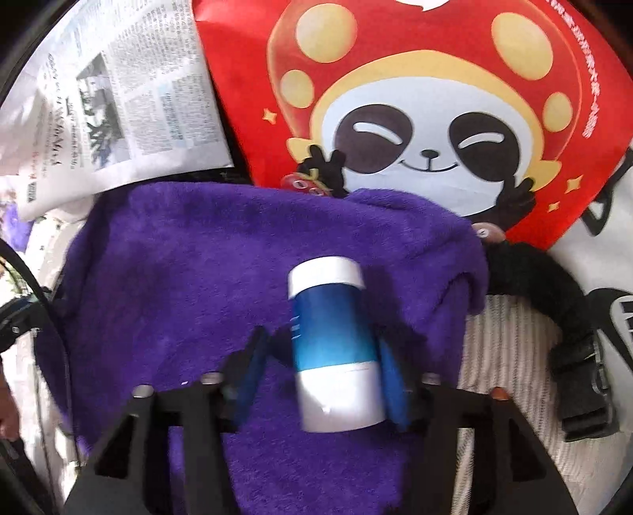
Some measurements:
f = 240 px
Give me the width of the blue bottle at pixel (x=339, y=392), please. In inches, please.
around 1.3 in
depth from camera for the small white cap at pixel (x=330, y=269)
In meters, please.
around 0.105 m
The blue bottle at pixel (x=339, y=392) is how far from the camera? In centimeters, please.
around 8.2 cm
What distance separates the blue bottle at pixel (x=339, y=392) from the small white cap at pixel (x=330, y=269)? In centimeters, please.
around 5.1 cm
